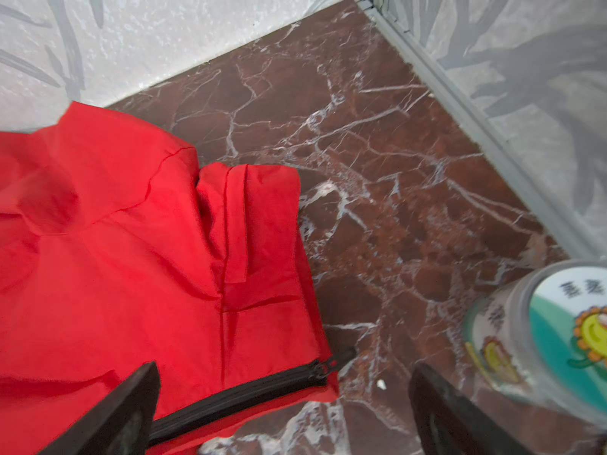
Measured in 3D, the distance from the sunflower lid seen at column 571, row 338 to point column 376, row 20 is 0.463 meters.
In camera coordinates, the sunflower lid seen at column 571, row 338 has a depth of 0.157 meters.
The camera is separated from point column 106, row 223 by 0.244 meters.
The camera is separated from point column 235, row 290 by 0.222 meters.
